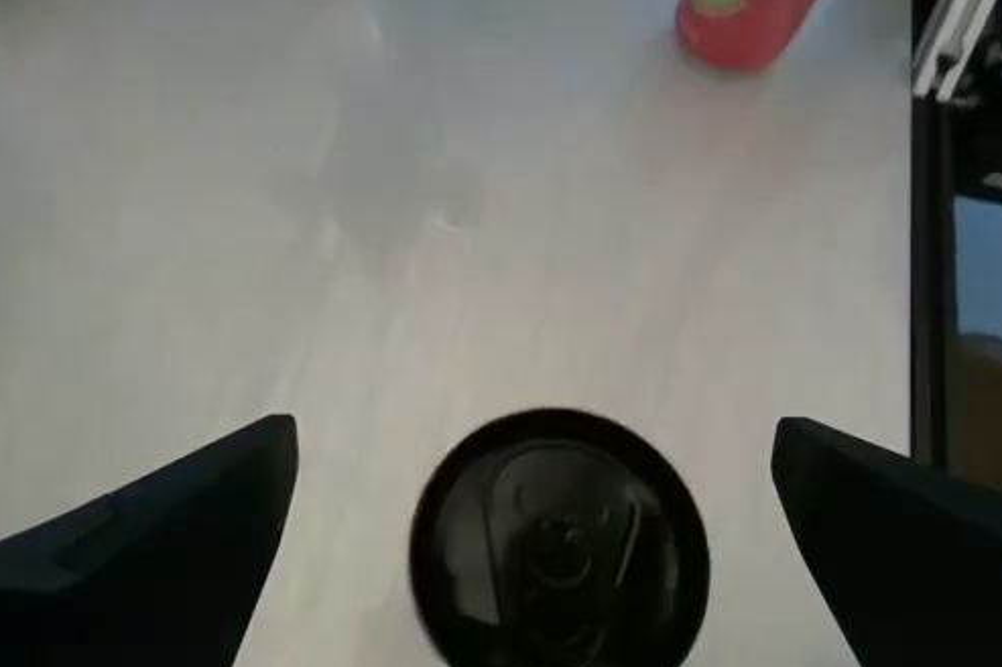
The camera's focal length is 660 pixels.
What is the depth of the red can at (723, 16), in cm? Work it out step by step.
Actual size ≈ 6.2 cm
Opposite edges: (677, 16), (805, 16)
Size in pixels = 805 − 677 = 128 px
Distance from the camera = focal length × actual size / size in pixels = 660 × 6.2 / 128 = 32.0 cm
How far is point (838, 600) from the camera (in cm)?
8.8
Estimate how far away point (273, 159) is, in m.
0.34
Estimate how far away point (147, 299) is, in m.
0.32
